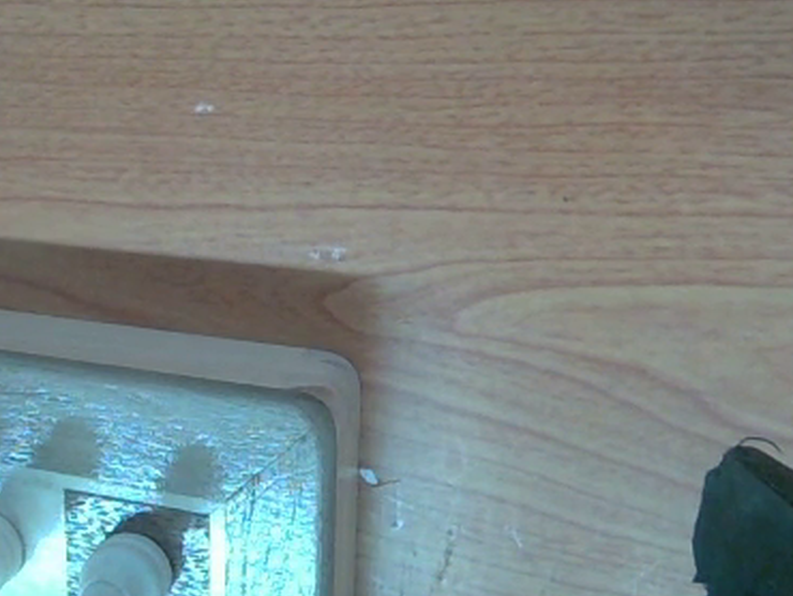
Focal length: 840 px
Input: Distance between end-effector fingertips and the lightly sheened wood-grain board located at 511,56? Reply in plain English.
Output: About 9.0 centimeters from the lightly sheened wood-grain board located at 511,56.
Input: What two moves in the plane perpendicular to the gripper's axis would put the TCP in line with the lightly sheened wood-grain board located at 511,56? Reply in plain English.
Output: The sideways and vertical offset from the gripper's axis to the lightly sheened wood-grain board located at 511,56 is 3.7 centimeters to the right and 2.7 centimeters up.
